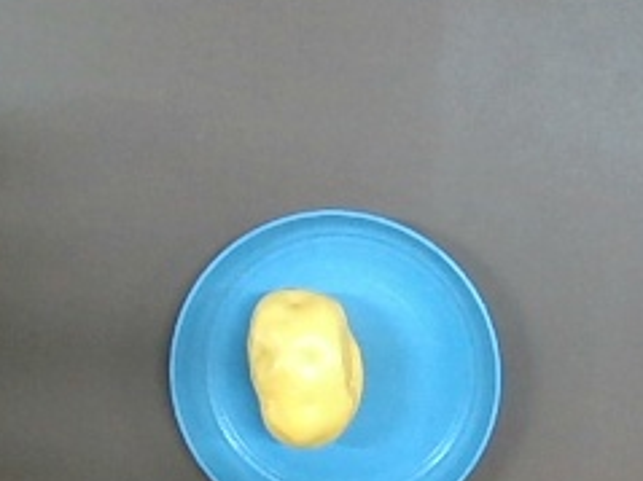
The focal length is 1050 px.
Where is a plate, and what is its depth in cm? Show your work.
Location: (421, 428)
Opposite edges: (170, 373), (501, 373)
Span in pixels = 501 - 170 = 331 px
Physical span ≈ 20.1 cm
Distance = focal length · physical span / span in pixels = 1050 · 20.1 / 331 = 63.8 cm
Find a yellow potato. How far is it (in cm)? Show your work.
Location: (302, 347)
Opposite edges: (305, 291), (305, 447)
Span in pixels = 447 - 291 = 156 px
Physical span ≈ 8.9 cm
Distance = focal length · physical span / span in pixels = 1050 · 8.9 / 156 = 59.9 cm
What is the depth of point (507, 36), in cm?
61.3
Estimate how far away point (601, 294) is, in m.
0.634
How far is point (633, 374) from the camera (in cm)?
64.1
